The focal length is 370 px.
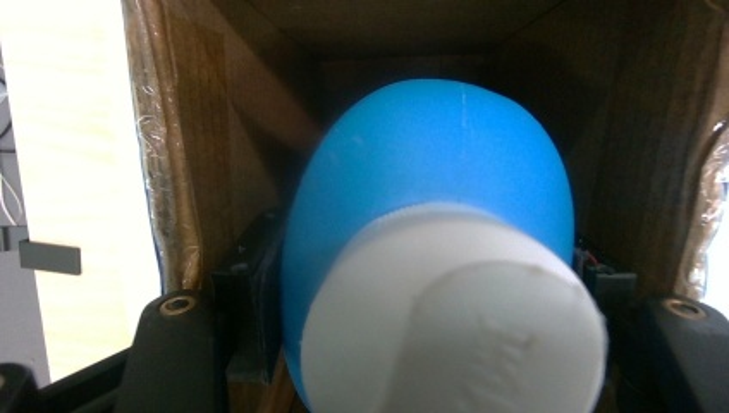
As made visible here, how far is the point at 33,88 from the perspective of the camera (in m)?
0.25

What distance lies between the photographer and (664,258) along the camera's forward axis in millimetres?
61

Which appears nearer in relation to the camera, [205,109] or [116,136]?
[205,109]

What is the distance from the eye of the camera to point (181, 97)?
0.06m

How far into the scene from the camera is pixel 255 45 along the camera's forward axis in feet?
0.30

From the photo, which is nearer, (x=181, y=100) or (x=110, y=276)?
(x=181, y=100)

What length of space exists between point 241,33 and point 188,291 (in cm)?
5.6

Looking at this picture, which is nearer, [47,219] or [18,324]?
[47,219]

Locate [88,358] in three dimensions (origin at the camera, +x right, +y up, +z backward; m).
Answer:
(-0.217, -0.119, -0.290)

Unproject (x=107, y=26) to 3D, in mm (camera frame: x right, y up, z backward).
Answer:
(-163, 115, -235)

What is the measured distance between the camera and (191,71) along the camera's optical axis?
6.3cm

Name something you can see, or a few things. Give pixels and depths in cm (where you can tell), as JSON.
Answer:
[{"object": "white cap", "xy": [461, 324], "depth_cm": 5.3}, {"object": "blue white-capped bottle", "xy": [430, 207]}, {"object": "brown cardboard box", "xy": [214, 129], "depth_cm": 7.0}]

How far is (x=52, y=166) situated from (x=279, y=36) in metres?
0.24

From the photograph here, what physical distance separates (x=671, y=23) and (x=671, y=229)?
39 millimetres

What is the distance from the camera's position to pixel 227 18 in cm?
8.1

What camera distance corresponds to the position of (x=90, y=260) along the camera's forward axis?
0.27 meters

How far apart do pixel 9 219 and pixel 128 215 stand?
0.343 ft

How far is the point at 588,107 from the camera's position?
8.3cm
